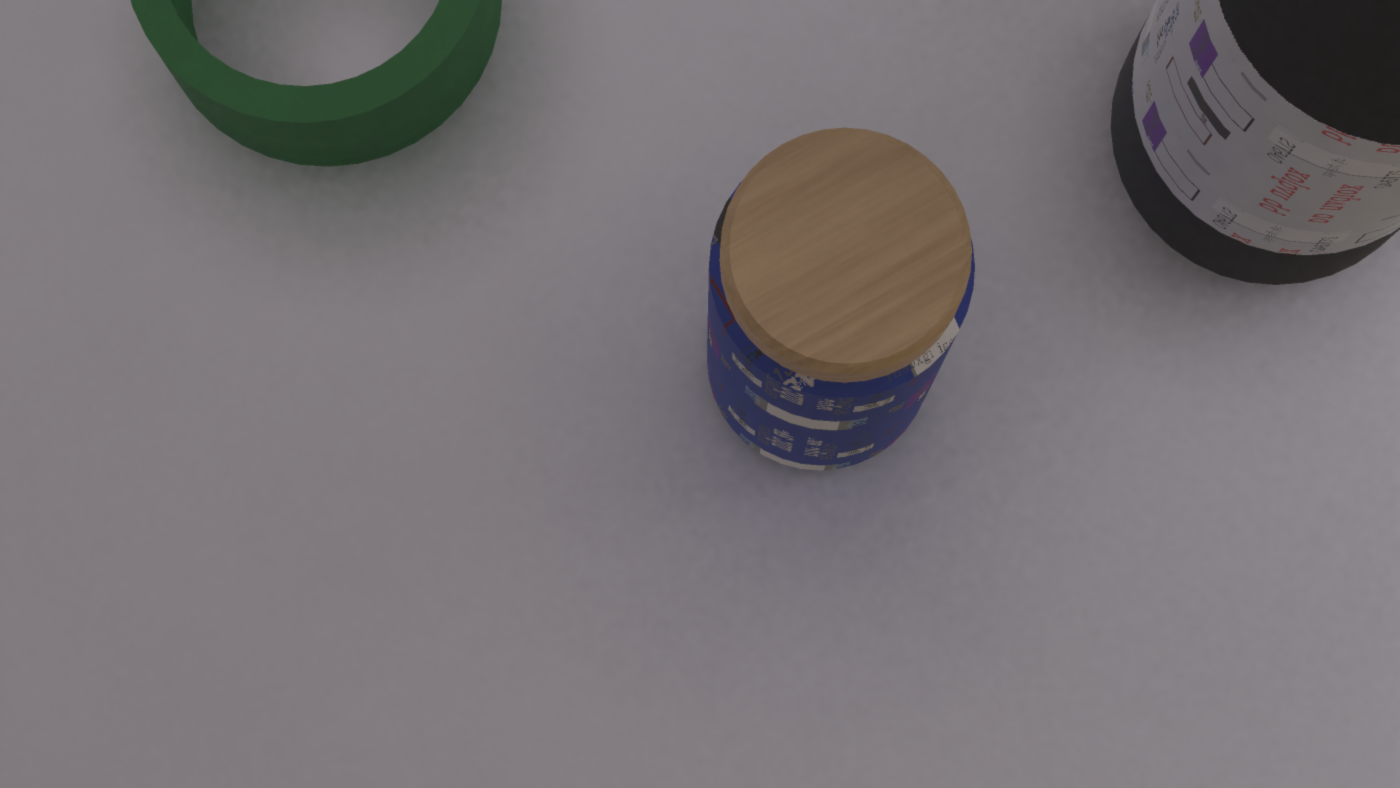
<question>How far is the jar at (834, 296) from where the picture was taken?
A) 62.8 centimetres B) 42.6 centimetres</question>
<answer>A</answer>
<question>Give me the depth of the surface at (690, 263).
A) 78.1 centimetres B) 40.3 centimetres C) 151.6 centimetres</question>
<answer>A</answer>
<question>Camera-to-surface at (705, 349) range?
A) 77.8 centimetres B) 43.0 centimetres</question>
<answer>A</answer>
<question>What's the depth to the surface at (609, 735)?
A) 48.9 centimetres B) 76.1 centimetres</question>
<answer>B</answer>
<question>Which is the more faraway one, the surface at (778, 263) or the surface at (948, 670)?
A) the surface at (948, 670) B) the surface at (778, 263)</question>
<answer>A</answer>
